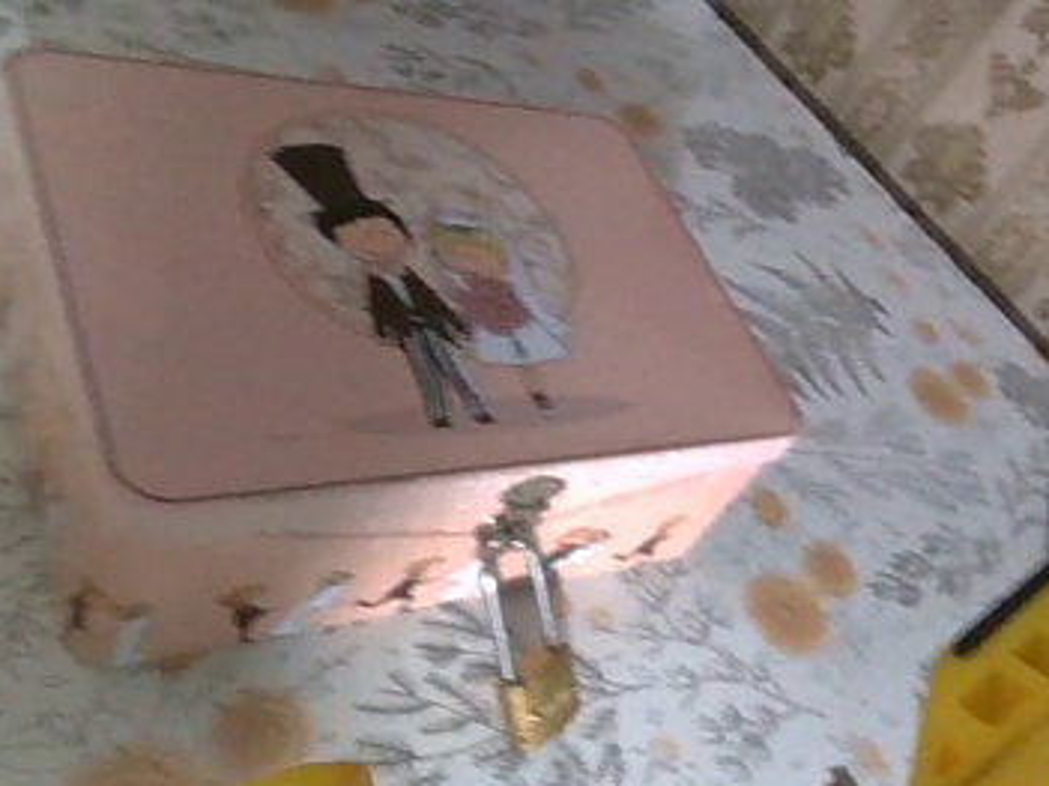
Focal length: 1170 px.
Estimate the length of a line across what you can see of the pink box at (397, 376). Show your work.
Real size: about 18.8 cm
Endpoints: (335, 84), (443, 593)
Apparent size = sqrt((443 - 335)^2 + (593 - 84)^2) = 520 px
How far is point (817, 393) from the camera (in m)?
0.61
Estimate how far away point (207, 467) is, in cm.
29.8
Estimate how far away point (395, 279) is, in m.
0.38
